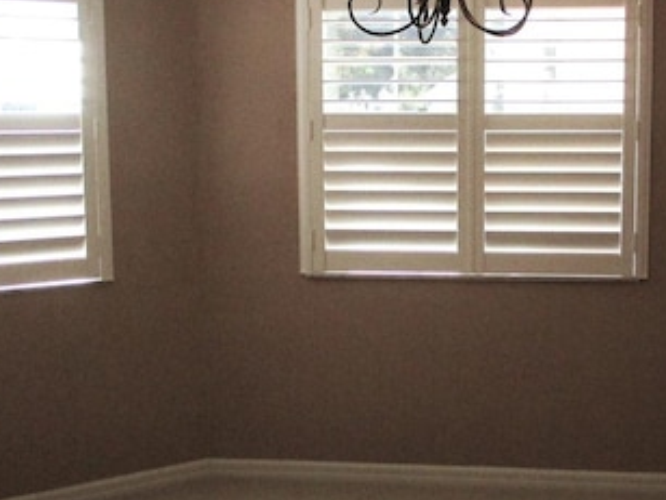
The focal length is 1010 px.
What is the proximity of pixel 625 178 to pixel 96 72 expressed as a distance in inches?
81.8

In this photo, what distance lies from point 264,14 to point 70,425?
180cm

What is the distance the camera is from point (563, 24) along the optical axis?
3757 millimetres

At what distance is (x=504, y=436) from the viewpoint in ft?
13.2

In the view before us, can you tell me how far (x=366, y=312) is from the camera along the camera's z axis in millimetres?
4122

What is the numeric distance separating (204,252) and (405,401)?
1.05 metres

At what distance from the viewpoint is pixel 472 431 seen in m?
4.06

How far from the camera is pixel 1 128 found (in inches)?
153

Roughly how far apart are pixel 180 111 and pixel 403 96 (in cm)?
94

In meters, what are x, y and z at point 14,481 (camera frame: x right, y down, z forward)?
(-1.21, 0.88, 4.04)

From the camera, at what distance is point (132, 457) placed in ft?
14.0

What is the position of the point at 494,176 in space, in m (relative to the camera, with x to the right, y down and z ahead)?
(0.63, -0.29, 3.89)

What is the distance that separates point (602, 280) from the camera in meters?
3.84

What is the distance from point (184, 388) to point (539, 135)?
1818 mm

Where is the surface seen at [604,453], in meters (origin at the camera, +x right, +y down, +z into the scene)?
(1.08, 0.81, 3.93)

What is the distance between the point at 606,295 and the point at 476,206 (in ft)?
2.01

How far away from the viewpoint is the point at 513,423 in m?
4.01

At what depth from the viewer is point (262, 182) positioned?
419cm
